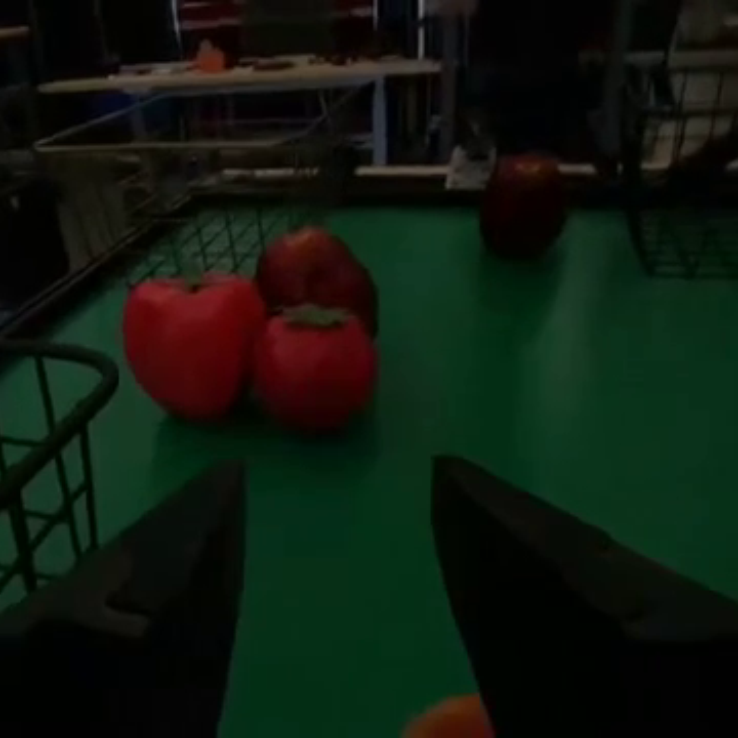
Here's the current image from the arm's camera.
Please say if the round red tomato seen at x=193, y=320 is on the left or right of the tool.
Left.
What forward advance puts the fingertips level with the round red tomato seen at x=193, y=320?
0.233 m.
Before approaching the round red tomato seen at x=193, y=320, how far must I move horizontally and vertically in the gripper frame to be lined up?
0.059 m to the left; 0.035 m down.
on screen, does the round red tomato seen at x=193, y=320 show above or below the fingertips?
Above.
